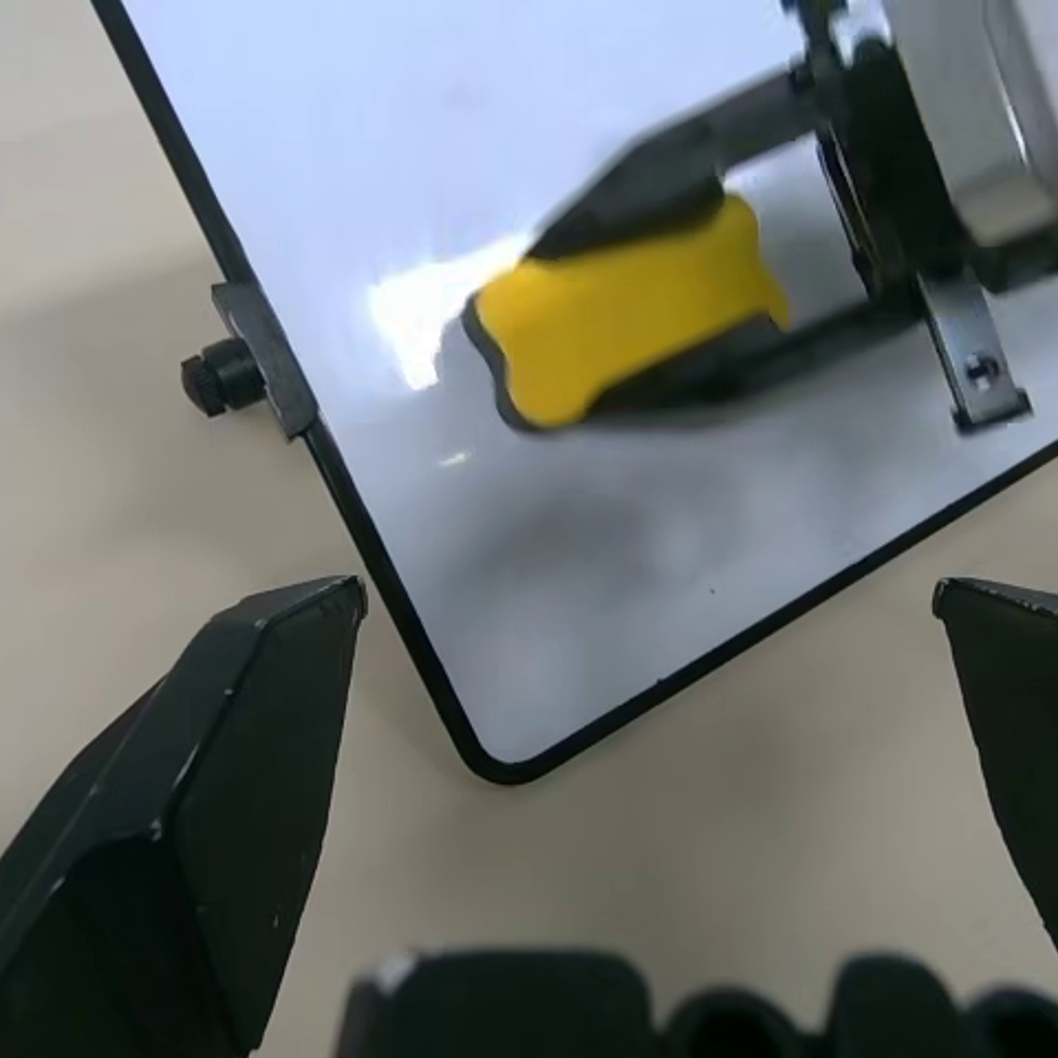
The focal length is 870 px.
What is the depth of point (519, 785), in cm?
20.1
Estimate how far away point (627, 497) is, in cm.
20.1
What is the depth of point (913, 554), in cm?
23.8
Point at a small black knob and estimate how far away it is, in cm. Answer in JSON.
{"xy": [223, 380], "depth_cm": 16.1}
